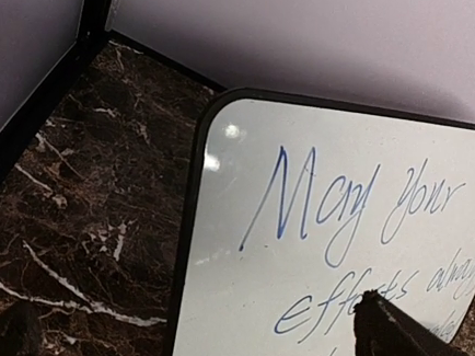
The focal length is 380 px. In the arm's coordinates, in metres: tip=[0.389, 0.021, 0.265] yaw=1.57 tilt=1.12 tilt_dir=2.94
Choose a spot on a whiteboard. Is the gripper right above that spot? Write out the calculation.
Whiteboard: pixel (322, 203)
Spot straight below the gripper: (89, 353)
Offset right in the image: about 0.106 m
Offset up in the image: about 0.080 m
Image right, in the arm's axes = (cos(yaw), sin(yaw)) = (cos(1.57), sin(1.57)) = (0.001, 1.000)
Image up, in the arm's axes = (-sin(yaw), cos(yaw)) = (-1.000, 0.001)
Move = offset right * image right + offset up * image up = 0.106 * (0.001, 1.000) + 0.080 * (-1.000, 0.001) = (-0.080, 0.106) m
Target = tip + move = (0.389, 0.021) + (-0.080, 0.106) = (0.309, 0.127) m
Length of the move = sqrt((-0.080)^2 + 0.106^2) = 0.133 m
Lined up (within 0.02 m)? 0.133 >= 0.02, so no
